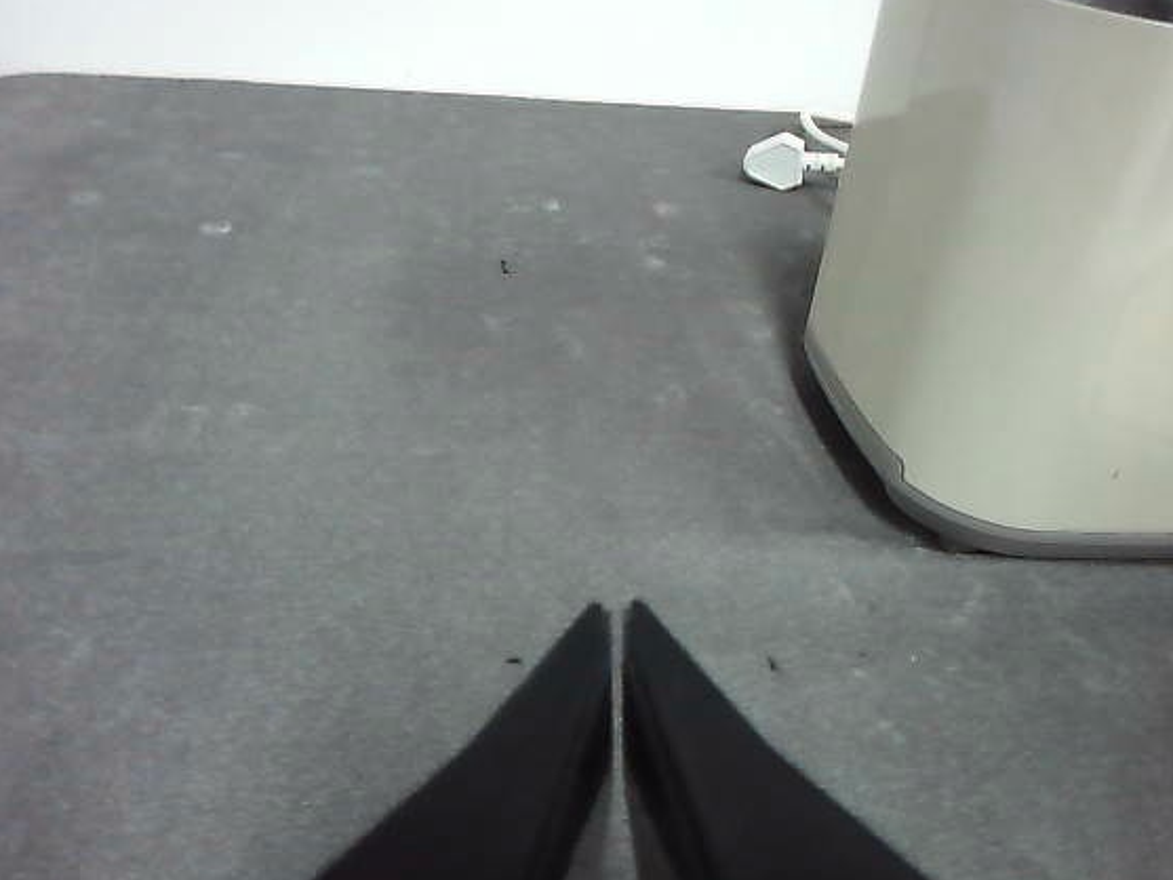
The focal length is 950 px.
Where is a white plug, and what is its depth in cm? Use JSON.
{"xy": [778, 161], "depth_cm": 60.2}
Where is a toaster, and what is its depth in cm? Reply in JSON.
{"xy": [1039, 340], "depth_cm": 26.8}
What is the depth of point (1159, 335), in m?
0.260
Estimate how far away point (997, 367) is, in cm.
27.8
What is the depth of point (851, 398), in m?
0.343
